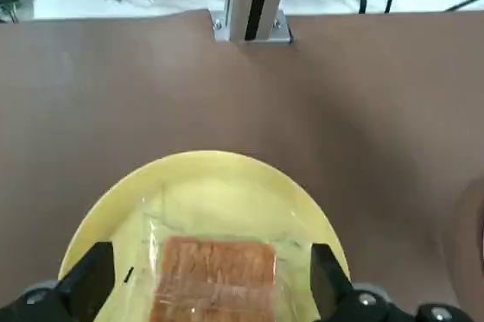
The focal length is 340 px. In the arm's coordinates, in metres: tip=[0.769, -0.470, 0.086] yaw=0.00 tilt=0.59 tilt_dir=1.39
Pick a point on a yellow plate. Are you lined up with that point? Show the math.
Yellow plate: at (218, 192)
Going straight down, the gripper lands at: (208, 262)
Error right in the image ≈ 0.006 m
Error up in the image ≈ 0.051 m
Image right, in the arm's axes = (cos(yaw), sin(yaw)) = (cos(0.00), sin(0.00)) = (1.000, 0.000)
Image up, in the arm's axes = (-sin(yaw), cos(yaw)) = (0.000, 1.000)
Move = error right * image right + error up * image up = 0.006 * (1.000, 0.000) + 0.051 * (0.000, 1.000) = (0.006, 0.051) m
Target = tip + move = (0.769, -0.470) + (0.006, 0.051) = (0.775, -0.419) m
Length of the move = sqrt(0.006^2 + 0.051^2) = 0.051 m
Lined up (within 0.02 m)? 0.051 >= 0.02, so no
